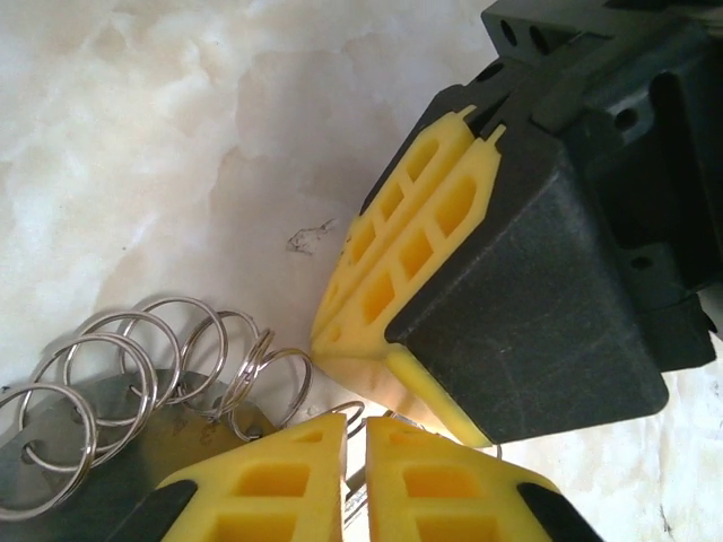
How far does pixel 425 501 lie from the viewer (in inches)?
2.39

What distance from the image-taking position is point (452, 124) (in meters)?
0.090

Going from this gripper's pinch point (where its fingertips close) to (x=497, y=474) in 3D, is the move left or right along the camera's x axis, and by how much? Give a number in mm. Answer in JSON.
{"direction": "right", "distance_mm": 21}

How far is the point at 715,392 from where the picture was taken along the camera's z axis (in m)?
0.194

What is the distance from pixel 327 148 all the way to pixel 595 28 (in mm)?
76

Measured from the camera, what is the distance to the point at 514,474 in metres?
0.067

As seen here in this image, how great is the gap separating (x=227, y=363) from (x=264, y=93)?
0.074 metres

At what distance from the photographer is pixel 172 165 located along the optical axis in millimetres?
107

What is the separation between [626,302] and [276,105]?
100mm

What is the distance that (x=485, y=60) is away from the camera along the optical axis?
0.567 ft

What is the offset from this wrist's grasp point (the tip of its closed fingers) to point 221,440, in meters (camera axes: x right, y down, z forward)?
(-0.030, 0.003, 0.005)

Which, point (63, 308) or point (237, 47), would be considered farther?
point (237, 47)

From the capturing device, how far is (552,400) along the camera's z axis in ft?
0.261

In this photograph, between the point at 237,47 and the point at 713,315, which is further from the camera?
the point at 237,47

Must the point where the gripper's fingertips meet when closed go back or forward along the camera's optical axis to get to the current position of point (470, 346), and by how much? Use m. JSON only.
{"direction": "back", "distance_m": 0.023}

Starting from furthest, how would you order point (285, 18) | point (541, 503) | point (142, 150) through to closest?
1. point (285, 18)
2. point (142, 150)
3. point (541, 503)

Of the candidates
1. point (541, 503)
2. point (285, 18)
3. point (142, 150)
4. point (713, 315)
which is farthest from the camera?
point (285, 18)

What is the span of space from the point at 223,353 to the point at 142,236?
3.2 cm

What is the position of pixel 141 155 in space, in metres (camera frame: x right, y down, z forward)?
(-0.050, -0.028, 0.105)

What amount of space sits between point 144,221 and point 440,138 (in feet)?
0.225

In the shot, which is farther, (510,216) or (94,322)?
(94,322)

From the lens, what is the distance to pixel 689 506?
0.169 metres

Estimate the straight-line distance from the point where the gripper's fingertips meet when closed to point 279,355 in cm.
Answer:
2.9

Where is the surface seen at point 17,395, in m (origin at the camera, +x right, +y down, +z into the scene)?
(-0.064, 0.023, 0.084)

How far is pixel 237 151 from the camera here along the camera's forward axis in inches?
4.57

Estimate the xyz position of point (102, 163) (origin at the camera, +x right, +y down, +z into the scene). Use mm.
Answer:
(-57, -25, 100)

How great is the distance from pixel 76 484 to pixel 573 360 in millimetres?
94
